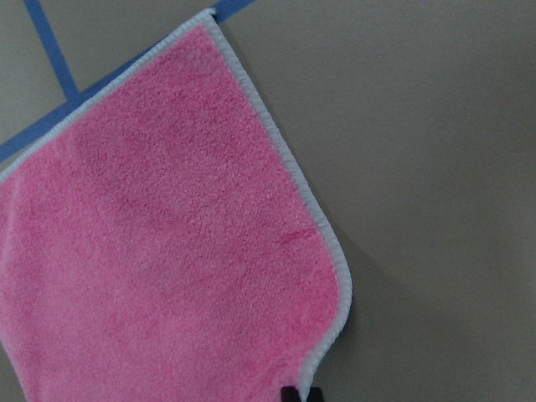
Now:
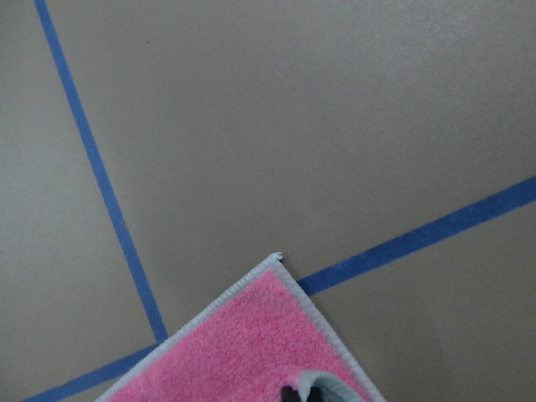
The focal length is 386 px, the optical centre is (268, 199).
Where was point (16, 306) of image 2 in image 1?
out of view
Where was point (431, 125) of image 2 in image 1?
out of view
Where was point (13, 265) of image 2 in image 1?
out of view
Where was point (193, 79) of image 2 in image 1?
out of view
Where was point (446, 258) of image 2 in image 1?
out of view
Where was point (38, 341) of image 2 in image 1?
out of view
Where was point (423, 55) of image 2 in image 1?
out of view
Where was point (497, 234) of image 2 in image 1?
out of view
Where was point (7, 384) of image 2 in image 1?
out of view
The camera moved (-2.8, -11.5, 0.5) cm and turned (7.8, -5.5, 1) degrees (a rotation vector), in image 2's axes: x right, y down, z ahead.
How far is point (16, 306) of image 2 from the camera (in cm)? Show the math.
In image 1: out of view, so can't triangulate
Depth by eye ≈ 30.0 cm
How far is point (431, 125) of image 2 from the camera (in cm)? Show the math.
In image 1: out of view, so can't triangulate
Depth by eye ≈ 19.5 cm
